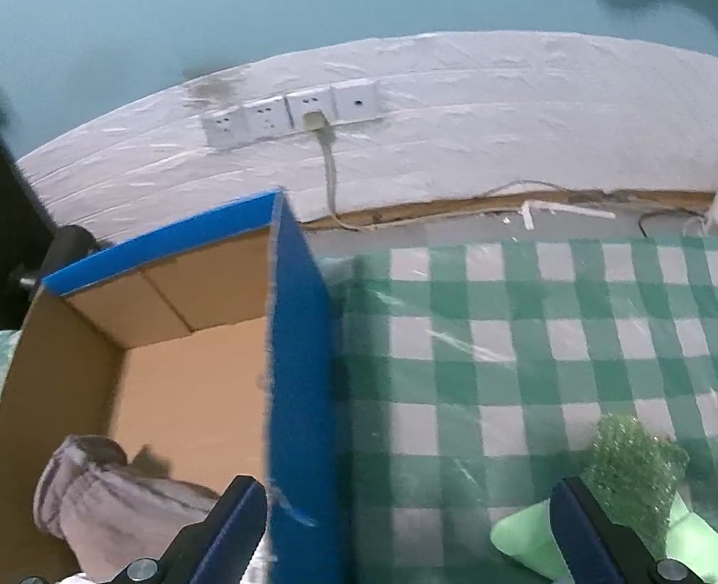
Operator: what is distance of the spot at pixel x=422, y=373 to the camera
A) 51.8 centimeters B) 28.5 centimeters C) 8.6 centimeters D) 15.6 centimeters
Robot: B) 28.5 centimeters
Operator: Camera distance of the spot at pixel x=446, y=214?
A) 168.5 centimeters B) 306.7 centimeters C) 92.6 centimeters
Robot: C) 92.6 centimeters
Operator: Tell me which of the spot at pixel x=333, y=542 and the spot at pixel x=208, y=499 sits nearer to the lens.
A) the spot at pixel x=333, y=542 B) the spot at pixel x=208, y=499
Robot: A) the spot at pixel x=333, y=542
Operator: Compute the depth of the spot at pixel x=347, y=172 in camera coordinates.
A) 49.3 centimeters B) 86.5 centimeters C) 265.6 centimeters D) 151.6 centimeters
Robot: B) 86.5 centimeters
